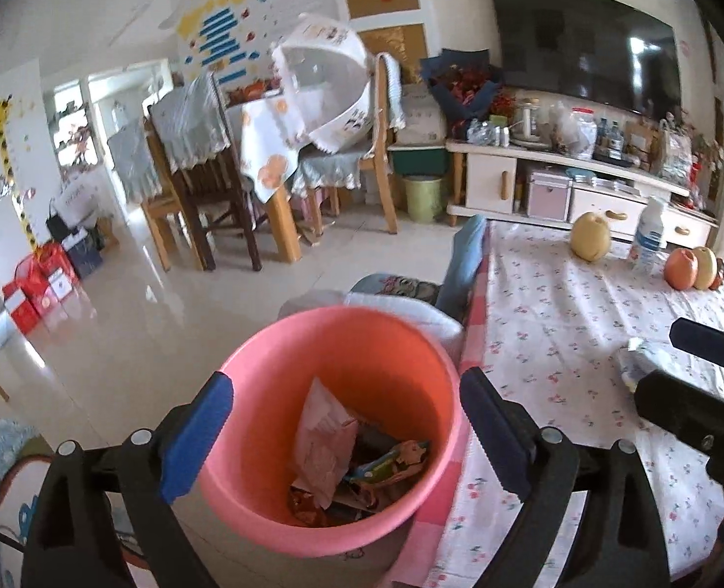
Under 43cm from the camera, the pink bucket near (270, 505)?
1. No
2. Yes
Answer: 2. Yes
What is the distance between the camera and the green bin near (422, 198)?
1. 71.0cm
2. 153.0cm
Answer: 2. 153.0cm
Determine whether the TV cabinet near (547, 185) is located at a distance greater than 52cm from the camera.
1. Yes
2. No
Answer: 1. Yes
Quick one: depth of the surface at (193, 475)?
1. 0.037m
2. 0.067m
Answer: 2. 0.067m
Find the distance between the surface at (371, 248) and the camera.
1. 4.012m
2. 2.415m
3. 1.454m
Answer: 3. 1.454m
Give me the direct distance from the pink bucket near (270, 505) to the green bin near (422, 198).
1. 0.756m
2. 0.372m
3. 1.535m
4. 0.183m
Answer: 3. 1.535m
